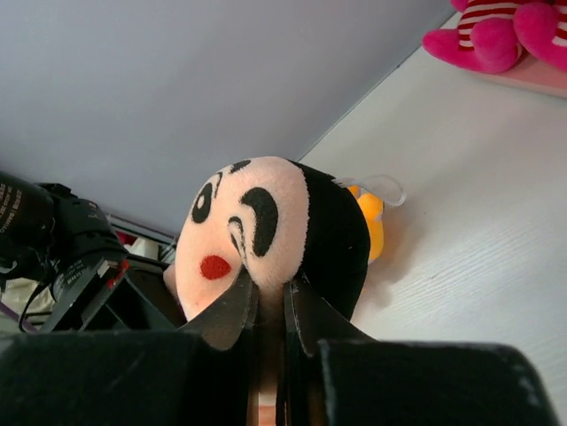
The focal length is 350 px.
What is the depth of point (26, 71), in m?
0.565
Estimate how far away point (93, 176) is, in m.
0.749
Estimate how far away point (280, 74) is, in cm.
63.7
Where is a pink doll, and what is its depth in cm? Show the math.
Location: (483, 44)
Opposite edges: (424, 36), (516, 36)
Apparent size = 516 - 424 = 92 px
Actual size ≈ 10.3 cm
Depth = focal length * actual size / apparent size = 350 * 10.3 / 92 = 39.2 cm
